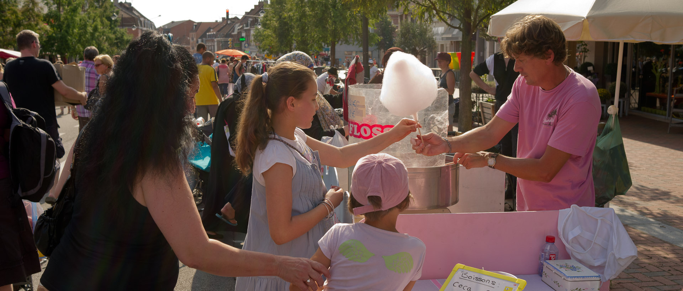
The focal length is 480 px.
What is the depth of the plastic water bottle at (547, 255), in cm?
225.4
